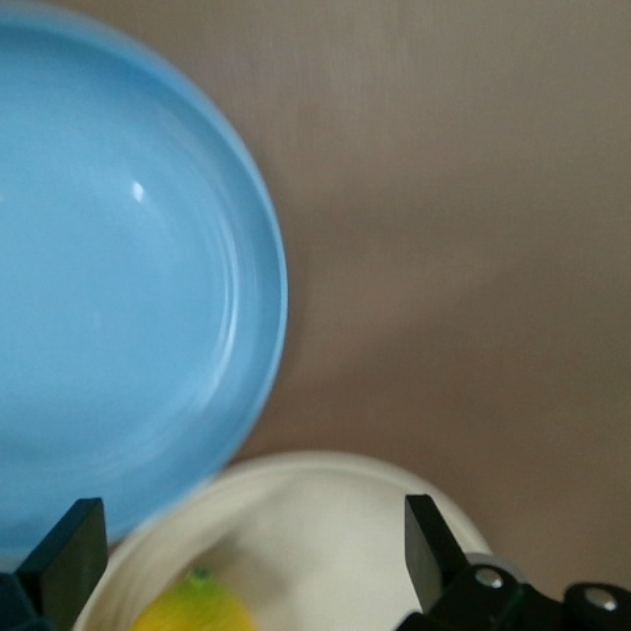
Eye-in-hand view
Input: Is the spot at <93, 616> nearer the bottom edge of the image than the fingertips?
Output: yes
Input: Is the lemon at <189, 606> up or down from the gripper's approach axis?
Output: down
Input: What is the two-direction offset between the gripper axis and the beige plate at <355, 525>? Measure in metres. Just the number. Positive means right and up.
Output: [0.041, -0.045]
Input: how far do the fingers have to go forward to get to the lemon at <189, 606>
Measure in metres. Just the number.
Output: 0.031
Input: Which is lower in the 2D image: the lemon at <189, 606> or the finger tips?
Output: the lemon at <189, 606>
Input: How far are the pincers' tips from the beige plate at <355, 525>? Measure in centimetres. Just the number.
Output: 9.0
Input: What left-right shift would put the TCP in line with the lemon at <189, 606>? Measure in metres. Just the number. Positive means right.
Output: -0.029
